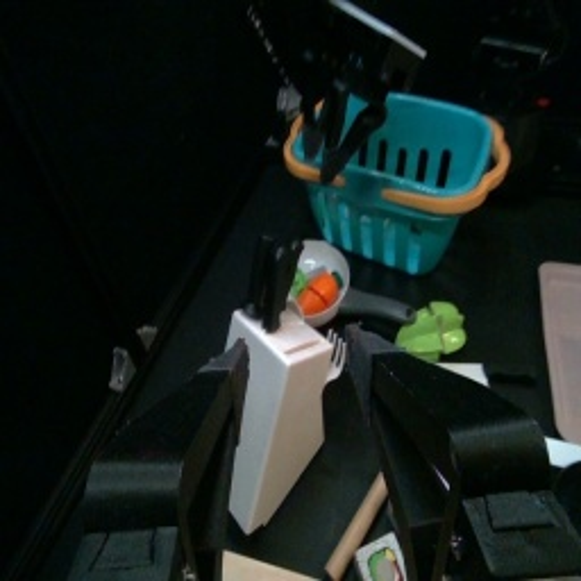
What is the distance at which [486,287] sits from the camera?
41.7cm

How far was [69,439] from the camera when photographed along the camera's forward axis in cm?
33.6

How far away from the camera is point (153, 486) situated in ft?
0.229

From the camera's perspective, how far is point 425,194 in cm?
34.3

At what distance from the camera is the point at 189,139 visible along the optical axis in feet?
1.421

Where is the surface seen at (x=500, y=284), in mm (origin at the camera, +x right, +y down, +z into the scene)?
(246, -7, 417)

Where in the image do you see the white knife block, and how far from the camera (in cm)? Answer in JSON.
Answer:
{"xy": [278, 423], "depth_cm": 25.6}

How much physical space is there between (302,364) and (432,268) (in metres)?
0.239

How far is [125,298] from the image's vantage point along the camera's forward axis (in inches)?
14.86

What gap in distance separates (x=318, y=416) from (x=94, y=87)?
0.944 feet

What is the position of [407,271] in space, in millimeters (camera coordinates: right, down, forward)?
(139, -20, 427)

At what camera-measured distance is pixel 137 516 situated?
0.069 m

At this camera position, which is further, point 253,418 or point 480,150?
point 480,150

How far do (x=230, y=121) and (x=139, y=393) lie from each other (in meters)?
0.304

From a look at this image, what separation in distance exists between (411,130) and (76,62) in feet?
1.232

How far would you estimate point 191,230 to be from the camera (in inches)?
18.30

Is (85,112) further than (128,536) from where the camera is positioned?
Yes

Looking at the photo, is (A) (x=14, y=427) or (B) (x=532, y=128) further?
(B) (x=532, y=128)
